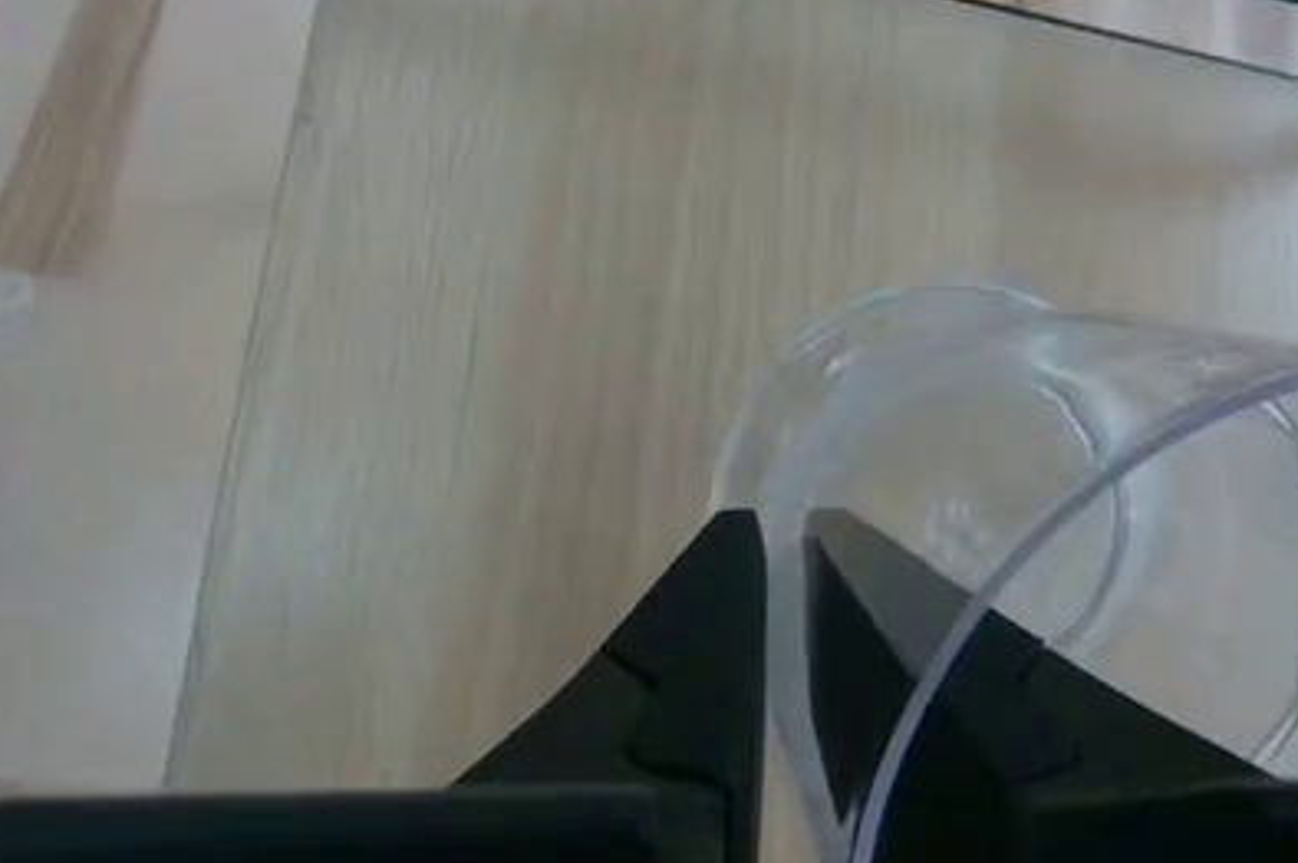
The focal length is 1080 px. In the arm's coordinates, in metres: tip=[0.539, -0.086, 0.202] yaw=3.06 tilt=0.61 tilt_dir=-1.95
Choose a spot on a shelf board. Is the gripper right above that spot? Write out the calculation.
Shelf board: pixel (555, 248)
Going straight down, the gripper lands at: (600, 591)
Offset right in the image ≈ -0.024 m
Offset up in the image ≈ 0.050 m
Image right, in the arm's axes = (cos(yaw), sin(yaw)) = (cos(3.06), sin(3.06)) = (-0.997, 0.082)
Image up, in the arm's axes = (-sin(yaw), cos(yaw)) = (-0.082, -0.997)
Move = offset right × image right + offset up × image up = -0.024 × (-0.997, 0.082) + 0.050 × (-0.082, -0.997) = (0.020, -0.052) m
Goal = tip + move = (0.539, -0.086) + (0.020, -0.052) = (0.559, -0.138) m
Length of the move = √(0.020² + (-0.052)²) = 0.056 m
Lined up (within 0.02 m)? 0.056 ≥ 0.02, so no
